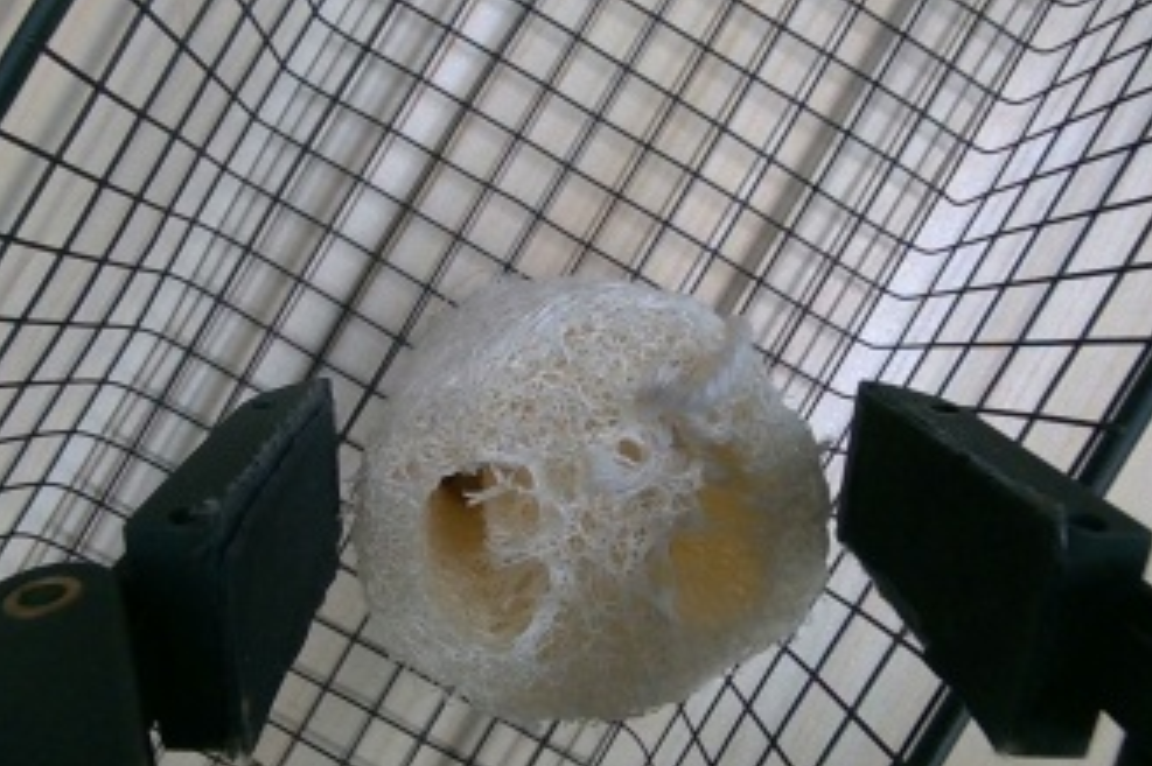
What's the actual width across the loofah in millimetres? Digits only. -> 56
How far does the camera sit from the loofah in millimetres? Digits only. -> 93
